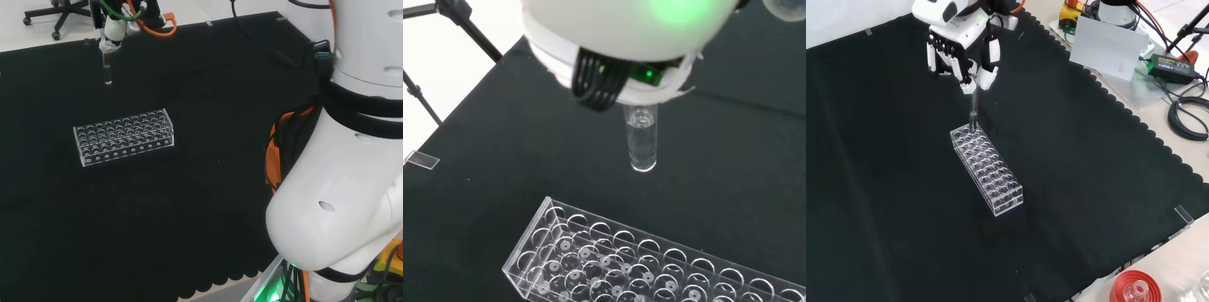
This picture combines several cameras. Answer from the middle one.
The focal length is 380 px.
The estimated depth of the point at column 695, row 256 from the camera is 398 millimeters.
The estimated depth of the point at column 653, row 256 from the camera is 402 millimeters.
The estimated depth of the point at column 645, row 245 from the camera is 407 millimeters.
